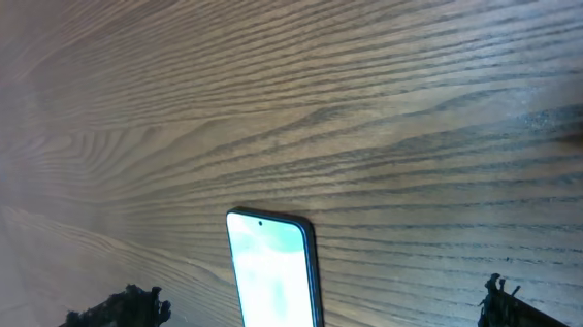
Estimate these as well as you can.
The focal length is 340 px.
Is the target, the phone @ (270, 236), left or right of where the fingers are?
The phone @ (270, 236)? left.
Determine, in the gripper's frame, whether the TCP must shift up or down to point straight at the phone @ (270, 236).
It's down in the gripper's frame.
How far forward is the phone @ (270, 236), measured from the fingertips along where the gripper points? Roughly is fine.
Roughly 11 cm ahead of the tips.
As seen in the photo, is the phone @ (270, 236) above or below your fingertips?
The phone @ (270, 236) appears above the fingertips in the photo.
